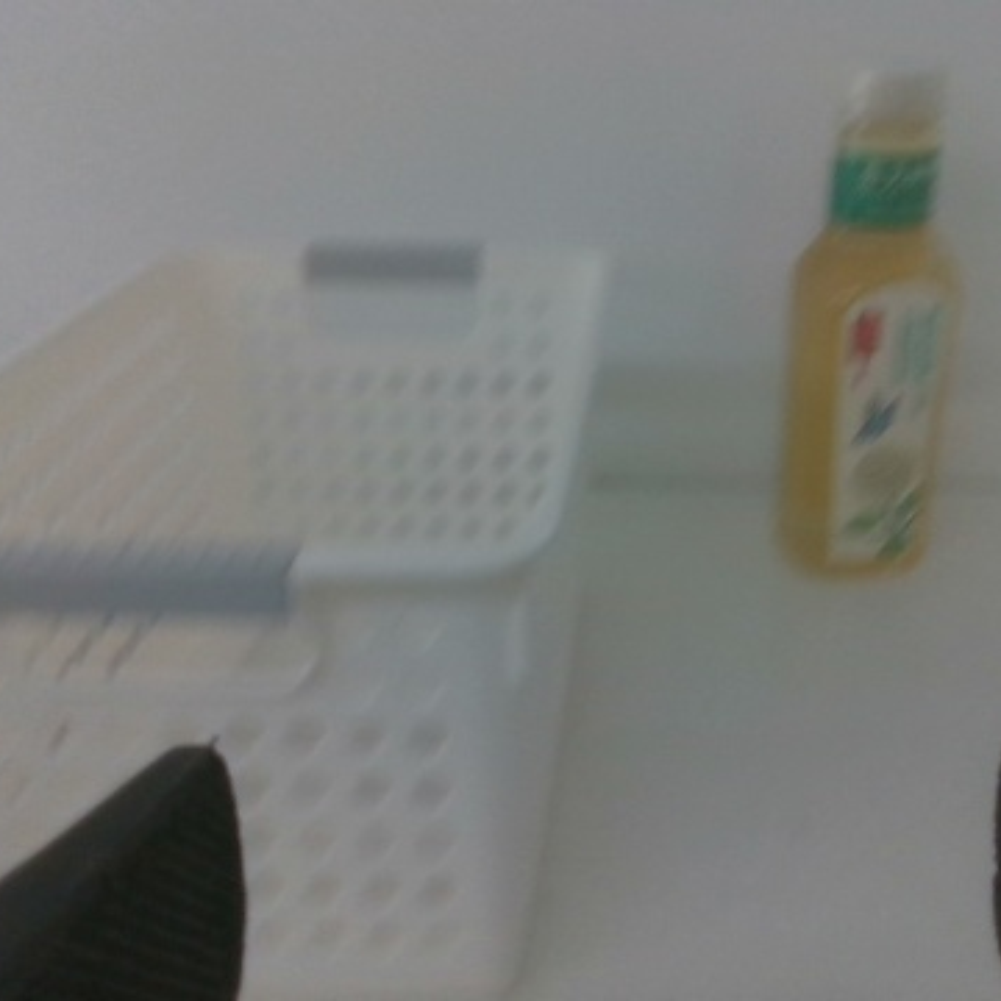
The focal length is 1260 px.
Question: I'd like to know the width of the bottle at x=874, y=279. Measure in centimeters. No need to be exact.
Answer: About 6 cm.

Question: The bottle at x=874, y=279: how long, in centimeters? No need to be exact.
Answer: About 20 cm.

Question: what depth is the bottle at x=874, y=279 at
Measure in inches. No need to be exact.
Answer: About 19 in.

